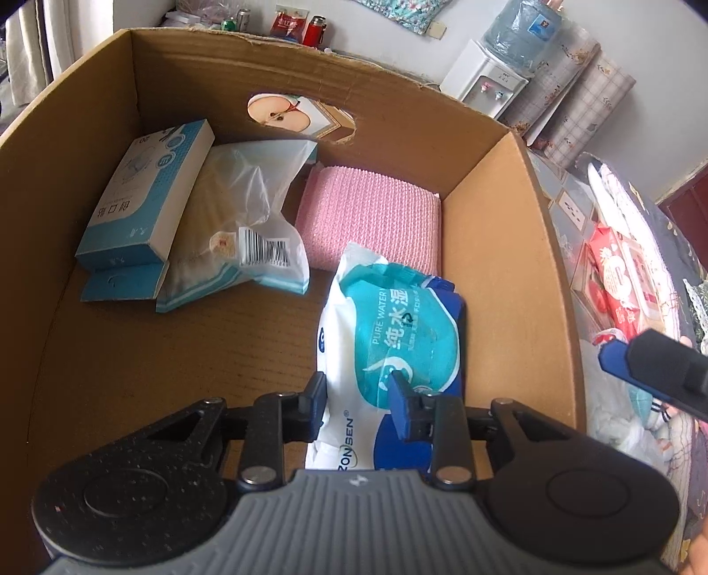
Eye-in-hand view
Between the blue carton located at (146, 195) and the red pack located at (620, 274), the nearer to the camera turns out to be the blue carton.
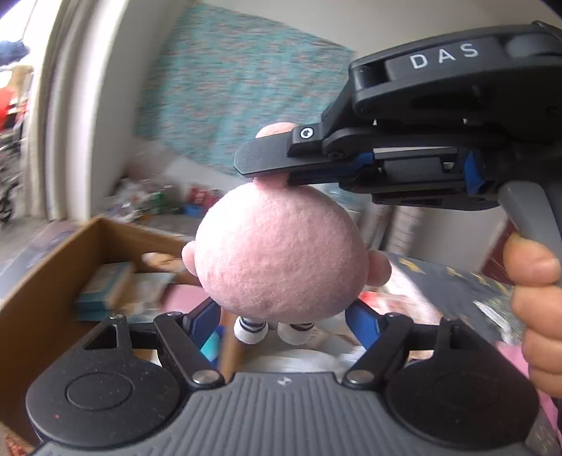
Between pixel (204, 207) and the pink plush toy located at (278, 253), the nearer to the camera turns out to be the pink plush toy located at (278, 253).
